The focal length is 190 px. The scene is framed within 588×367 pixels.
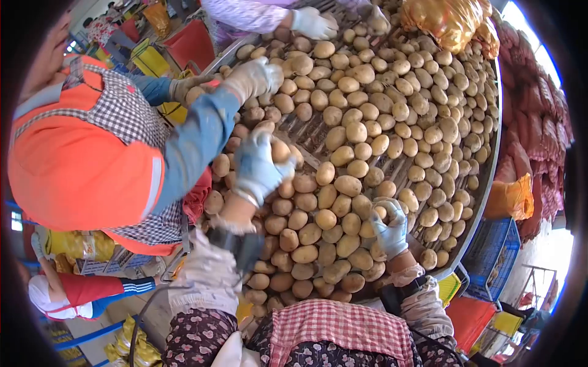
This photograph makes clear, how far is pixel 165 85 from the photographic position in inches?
14.10

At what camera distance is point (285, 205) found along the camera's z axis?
0.424 m

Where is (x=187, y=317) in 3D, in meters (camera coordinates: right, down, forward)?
(-0.133, 0.166, 0.171)

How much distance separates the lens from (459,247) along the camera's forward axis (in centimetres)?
35.5

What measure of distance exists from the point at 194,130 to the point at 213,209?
221 mm

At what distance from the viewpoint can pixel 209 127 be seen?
262mm

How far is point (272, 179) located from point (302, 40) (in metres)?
0.450

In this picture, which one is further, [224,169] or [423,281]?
[224,169]

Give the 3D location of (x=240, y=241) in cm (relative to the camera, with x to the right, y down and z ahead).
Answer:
(-8.3, 8.7, 29.6)

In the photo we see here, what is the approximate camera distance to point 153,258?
45.92 inches

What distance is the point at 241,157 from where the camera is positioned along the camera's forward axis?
33.5 cm

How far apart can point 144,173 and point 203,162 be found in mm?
98

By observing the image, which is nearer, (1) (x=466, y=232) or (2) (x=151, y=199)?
(2) (x=151, y=199)

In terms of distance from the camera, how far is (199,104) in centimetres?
25.4

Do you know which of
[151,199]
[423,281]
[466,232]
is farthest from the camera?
[466,232]

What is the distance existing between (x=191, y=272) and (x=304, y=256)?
0.817ft

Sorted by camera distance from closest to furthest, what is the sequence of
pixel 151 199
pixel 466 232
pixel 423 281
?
pixel 151 199, pixel 423 281, pixel 466 232

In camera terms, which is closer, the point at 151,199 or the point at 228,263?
the point at 151,199

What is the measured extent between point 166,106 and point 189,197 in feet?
1.822

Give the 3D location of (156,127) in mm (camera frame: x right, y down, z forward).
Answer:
(-301, -138, 325)

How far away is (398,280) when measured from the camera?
295 mm

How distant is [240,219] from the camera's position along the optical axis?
0.319m

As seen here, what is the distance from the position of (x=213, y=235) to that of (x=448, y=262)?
1.964 feet
